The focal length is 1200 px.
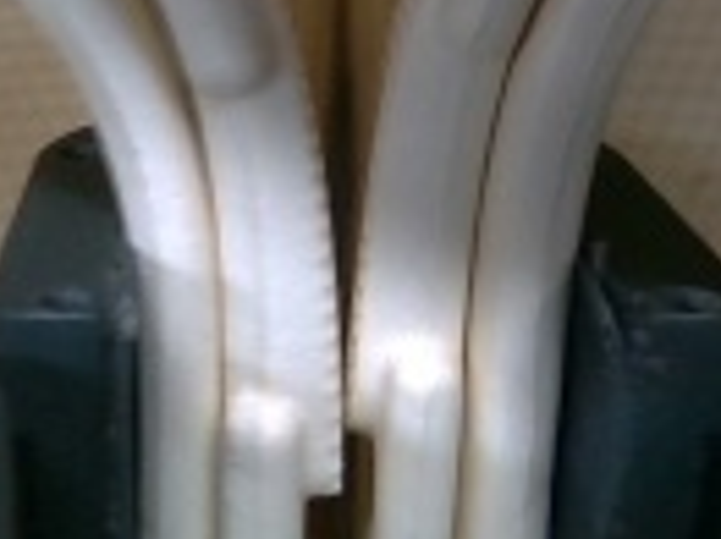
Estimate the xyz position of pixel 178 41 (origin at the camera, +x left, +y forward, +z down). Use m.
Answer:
(0.013, 0.082, -0.016)

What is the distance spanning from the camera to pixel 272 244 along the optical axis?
8.5 centimetres

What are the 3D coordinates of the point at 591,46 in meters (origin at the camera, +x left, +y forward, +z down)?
(-0.015, 0.080, -0.015)

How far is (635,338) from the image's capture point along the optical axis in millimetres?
76

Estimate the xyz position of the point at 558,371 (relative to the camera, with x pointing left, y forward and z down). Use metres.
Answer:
(-0.013, 0.084, 0.007)

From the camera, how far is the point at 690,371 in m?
0.076

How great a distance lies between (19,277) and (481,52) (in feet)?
0.114

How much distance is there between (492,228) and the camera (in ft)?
0.269

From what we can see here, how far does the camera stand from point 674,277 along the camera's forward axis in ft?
0.263

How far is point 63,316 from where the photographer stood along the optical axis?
7.7cm

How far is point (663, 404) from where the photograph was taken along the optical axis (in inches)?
3.02

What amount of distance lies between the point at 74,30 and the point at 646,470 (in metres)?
0.048

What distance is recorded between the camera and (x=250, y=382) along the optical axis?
8.4cm

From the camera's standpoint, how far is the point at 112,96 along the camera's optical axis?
0.084 m

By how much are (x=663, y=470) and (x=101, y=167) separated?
0.048 m

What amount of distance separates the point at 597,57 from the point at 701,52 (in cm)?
7.5
